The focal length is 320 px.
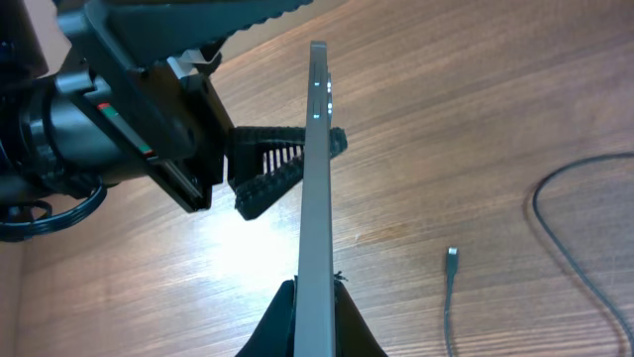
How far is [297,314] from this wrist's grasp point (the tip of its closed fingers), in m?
0.025

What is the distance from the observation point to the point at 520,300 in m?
0.344

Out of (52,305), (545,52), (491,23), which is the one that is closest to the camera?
(545,52)

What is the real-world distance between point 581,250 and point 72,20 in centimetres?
44.5

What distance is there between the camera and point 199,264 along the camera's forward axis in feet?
1.688

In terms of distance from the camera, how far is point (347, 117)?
47.9 centimetres

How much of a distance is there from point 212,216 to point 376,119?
0.998 feet

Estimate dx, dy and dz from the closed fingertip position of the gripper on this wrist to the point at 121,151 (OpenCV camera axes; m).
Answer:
(-0.088, -0.047, 0.051)

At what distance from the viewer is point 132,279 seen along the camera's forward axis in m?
0.562

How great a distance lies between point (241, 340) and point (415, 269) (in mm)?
265

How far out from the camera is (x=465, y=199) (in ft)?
1.278

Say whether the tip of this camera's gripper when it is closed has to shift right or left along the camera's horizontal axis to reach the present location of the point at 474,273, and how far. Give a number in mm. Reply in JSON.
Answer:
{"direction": "right", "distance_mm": 184}

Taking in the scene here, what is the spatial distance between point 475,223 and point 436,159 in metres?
0.092

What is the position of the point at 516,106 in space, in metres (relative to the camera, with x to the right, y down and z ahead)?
(0.250, -0.088, 0.393)

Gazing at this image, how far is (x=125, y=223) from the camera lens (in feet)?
1.976

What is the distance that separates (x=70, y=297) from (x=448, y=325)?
26.29 inches

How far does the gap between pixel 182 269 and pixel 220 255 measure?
77 mm

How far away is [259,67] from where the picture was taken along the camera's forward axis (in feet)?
1.867

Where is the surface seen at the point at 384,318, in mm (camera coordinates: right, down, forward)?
(87, 172, 391)

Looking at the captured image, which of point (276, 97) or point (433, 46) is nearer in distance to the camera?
point (433, 46)

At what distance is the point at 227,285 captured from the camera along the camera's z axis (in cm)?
48.6

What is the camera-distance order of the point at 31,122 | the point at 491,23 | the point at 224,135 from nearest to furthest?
1. the point at 31,122
2. the point at 224,135
3. the point at 491,23

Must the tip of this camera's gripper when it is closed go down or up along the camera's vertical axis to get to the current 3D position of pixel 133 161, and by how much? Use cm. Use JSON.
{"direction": "up", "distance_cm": 4.3}

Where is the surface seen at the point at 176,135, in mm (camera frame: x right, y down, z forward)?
(-60, -19, 140)

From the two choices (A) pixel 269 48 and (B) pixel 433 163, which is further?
(A) pixel 269 48

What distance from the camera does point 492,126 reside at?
1.307ft

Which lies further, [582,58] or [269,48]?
[269,48]
